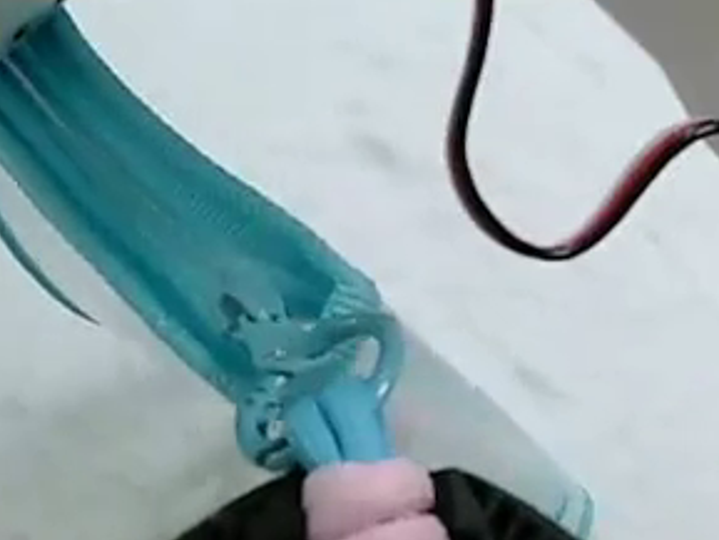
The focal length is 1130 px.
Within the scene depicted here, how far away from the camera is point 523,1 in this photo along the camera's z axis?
18.31 inches

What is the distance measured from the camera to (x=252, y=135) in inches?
16.93

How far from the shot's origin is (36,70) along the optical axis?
0.666 ft

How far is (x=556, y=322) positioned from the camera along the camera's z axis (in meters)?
0.389

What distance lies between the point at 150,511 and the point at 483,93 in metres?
0.203

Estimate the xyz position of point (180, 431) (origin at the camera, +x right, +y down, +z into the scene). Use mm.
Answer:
(-58, 53, 369)

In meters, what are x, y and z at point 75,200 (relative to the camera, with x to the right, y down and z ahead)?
(-0.048, -0.012, 0.197)

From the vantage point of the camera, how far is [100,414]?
37.3cm

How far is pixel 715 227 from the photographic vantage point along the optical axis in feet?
1.342

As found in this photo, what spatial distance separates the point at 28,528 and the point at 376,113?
196 mm

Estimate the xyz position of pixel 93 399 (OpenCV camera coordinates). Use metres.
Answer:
(-0.088, 0.043, 0.376)

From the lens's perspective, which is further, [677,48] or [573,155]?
[573,155]

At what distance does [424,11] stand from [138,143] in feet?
0.932

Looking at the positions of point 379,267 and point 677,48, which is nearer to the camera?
point 677,48

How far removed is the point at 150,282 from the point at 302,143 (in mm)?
246

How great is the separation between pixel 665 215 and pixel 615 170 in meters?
0.026

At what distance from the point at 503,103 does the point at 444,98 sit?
0.023 m

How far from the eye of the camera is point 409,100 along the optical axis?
1.440ft

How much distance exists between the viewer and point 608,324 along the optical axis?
0.388 m

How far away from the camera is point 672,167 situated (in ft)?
1.386
